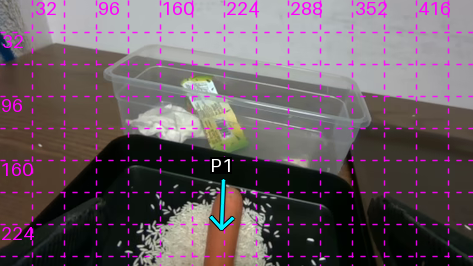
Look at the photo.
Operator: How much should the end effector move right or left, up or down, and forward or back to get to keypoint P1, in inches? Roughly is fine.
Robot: Move 1 inch left, 5 inches down and 4 inches forward.
